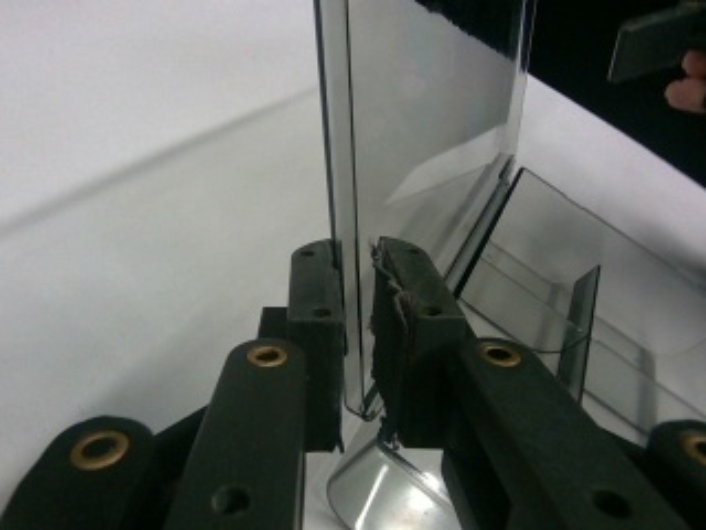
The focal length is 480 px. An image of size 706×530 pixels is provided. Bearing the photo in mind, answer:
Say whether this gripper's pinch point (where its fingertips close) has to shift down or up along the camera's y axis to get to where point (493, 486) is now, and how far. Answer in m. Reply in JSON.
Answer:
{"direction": "down", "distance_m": 0.022}

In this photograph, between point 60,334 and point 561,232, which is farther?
point 561,232

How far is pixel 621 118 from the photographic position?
1.757 feet

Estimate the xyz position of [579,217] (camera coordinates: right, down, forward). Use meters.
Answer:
(0.109, -0.023, 0.244)

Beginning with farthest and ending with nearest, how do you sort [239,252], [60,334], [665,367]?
[665,367] > [239,252] > [60,334]

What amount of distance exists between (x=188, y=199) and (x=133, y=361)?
7.9cm

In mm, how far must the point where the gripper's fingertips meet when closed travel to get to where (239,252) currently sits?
90

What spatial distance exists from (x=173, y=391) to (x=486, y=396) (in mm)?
109

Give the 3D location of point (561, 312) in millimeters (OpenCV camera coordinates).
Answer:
(102, 23, 246)

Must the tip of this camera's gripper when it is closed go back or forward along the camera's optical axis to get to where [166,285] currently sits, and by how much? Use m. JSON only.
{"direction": "forward", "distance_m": 0.052}

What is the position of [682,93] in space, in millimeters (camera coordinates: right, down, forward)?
(200, -104, 310)

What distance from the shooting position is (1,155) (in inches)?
6.71

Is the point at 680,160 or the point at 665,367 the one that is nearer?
the point at 665,367

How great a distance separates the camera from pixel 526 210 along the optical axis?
253 millimetres

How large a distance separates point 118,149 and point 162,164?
1.9 cm

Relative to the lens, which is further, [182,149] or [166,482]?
[182,149]

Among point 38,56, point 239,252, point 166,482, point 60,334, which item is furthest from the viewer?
point 38,56

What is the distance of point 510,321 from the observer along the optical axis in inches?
9.20

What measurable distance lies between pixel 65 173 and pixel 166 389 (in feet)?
0.329

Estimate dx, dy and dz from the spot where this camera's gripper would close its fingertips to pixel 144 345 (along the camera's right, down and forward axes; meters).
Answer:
(-0.066, 0.018, 0.035)

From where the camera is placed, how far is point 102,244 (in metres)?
0.165

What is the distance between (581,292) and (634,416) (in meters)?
0.060

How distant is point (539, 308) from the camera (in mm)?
249

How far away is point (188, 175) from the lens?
207 millimetres

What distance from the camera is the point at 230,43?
0.302 metres

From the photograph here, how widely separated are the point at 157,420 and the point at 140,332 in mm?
31

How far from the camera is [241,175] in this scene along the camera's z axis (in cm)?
22.2
